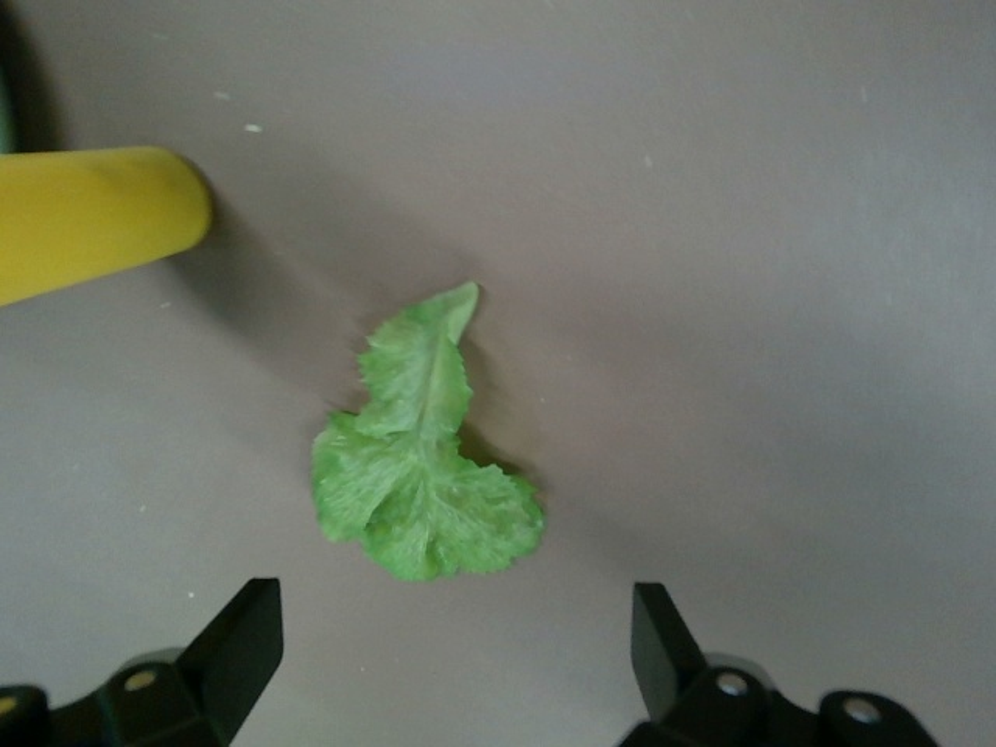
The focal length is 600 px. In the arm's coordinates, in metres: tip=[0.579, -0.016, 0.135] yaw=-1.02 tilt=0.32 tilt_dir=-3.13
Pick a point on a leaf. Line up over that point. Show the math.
Leaf: at (396, 489)
Spot straight below the gripper: (525, 392)
Offset right in the picture ≈ -0.065 m
Offset up in the picture ≈ -0.054 m
Picture right, in the arm's axes = (cos(yaw), sin(yaw)) = (cos(-1.02), sin(-1.02)) = (0.523, -0.852)
Picture up, in the arm's axes = (-sin(yaw), cos(yaw)) = (0.852, 0.523)
Move = offset right × picture right + offset up × picture up = -0.065 × (0.523, -0.852) + (-0.054) × (0.852, 0.523) = (-0.080, 0.027) m
Goal = tip + move = (0.579, -0.016) + (-0.080, 0.027) = (0.499, 0.011) m
Distance to move = √((-0.080)² + 0.027²) = 0.084 m
Lined up before moving (within 0.02 m)? 0.084 ≥ 0.02, so no
